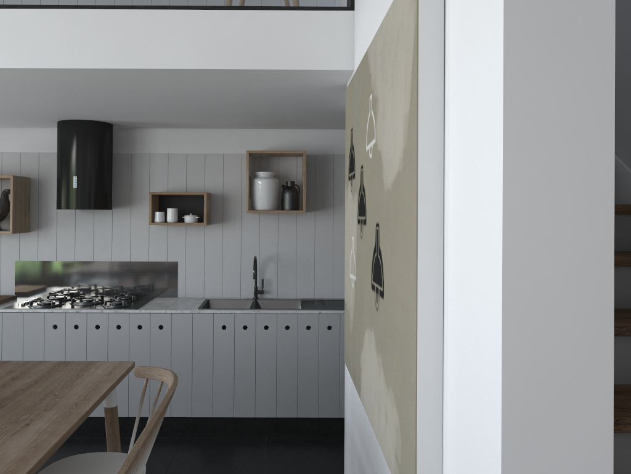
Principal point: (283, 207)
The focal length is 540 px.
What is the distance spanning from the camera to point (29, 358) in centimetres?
394

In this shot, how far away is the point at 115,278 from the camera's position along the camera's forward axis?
14.8 feet

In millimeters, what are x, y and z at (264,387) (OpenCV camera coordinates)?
(-141, 1296, 3938)

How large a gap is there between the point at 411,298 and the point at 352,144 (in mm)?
1120

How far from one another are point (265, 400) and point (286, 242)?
4.10 feet

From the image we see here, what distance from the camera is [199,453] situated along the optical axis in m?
3.62

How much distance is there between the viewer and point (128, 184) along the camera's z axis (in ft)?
14.8

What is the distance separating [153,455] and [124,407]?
49cm

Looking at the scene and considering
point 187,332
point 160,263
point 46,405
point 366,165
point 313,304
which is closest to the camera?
point 366,165

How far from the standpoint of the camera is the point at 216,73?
8.84ft

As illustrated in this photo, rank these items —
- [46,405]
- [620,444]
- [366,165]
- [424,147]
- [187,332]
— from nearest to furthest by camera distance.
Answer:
[424,147]
[620,444]
[366,165]
[46,405]
[187,332]

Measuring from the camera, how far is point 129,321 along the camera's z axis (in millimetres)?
3938

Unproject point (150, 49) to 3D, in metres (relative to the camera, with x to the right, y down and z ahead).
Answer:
(-0.65, -0.76, 2.62)

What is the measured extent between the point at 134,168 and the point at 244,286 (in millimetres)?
1335

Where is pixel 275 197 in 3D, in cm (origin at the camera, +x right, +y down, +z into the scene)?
(-7, -8, 431)

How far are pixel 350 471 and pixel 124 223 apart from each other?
275 centimetres

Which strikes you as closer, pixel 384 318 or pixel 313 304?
pixel 384 318

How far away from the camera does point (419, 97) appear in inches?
45.5

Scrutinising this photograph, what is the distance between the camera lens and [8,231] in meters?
4.21

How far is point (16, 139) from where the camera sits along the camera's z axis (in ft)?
14.8

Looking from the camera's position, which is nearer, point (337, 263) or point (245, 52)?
point (245, 52)

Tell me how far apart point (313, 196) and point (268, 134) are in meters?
0.64

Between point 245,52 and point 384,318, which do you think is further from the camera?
point 245,52
